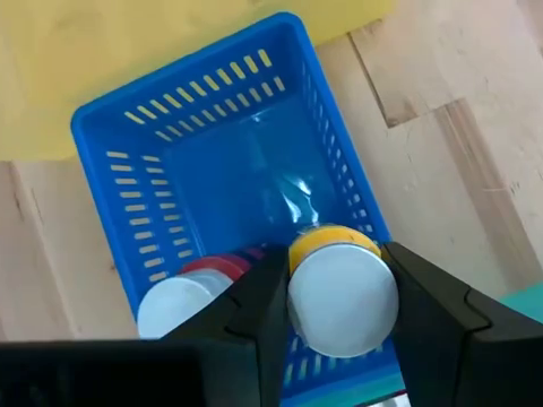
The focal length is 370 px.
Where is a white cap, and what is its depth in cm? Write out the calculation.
Pixel: (337, 296)
Opposite edges: (339, 243), (347, 357)
Size in the image = √((347 − 339)² + (357 − 243)²) = 114 px
Real size ≈ 2.8 cm
Distance from the camera = focal length × real size / size in the image = 370 × 2.8 / 114 = 9.1 cm
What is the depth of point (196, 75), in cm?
16.6
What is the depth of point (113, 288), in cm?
22.1
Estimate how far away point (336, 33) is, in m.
0.207
